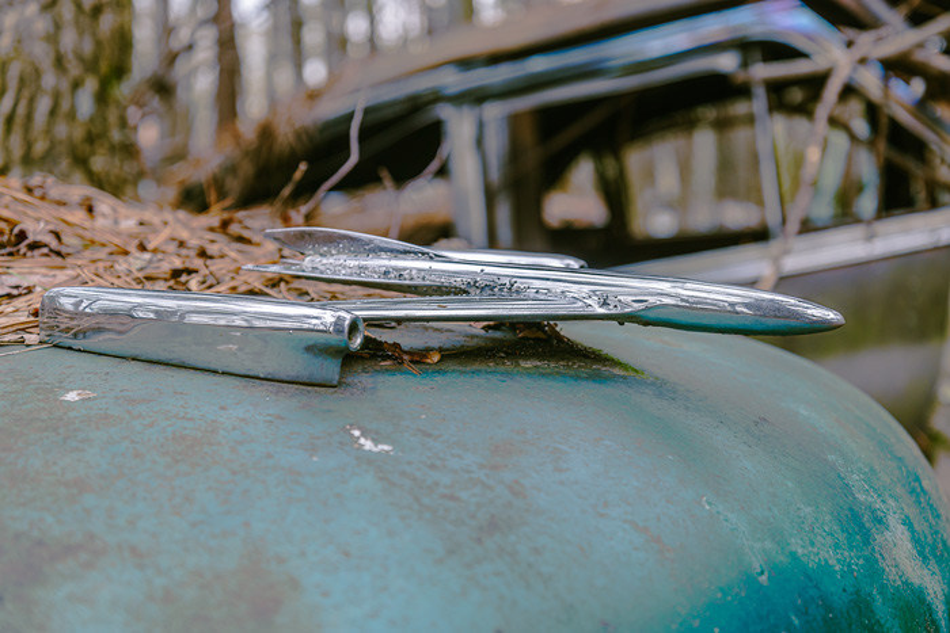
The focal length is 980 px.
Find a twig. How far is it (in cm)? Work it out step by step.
Position in the image: (816, 153)
Edges: (767, 289), (862, 34)
Size in pixels = √((862 − 767)² + (289 − 34)²) = 272 px
True size ≈ 34.9 cm
Depth = focal length × true size ÷ size in pixels = 980 × 34.9 ÷ 272 = 125.7 cm
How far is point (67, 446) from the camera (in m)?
0.414
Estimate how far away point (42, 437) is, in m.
0.420
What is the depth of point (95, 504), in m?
0.384
